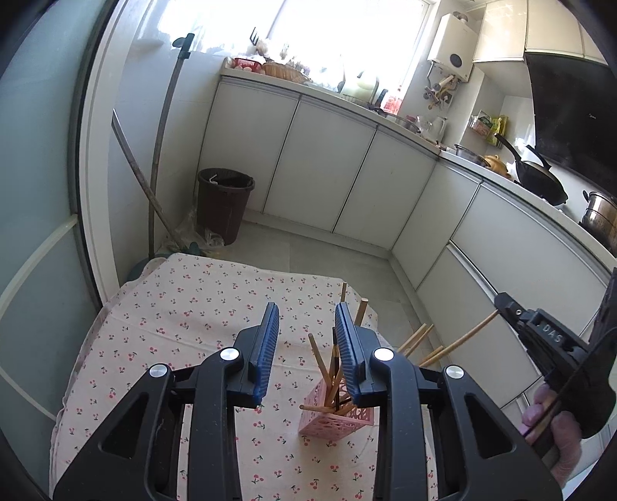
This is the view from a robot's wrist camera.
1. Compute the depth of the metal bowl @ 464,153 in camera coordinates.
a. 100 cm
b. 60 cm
a
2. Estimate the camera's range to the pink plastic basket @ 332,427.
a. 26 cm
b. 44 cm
a
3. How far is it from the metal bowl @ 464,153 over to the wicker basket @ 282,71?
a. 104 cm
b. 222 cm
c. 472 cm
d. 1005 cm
a
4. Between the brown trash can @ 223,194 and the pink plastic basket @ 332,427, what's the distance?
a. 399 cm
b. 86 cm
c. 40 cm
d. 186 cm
b
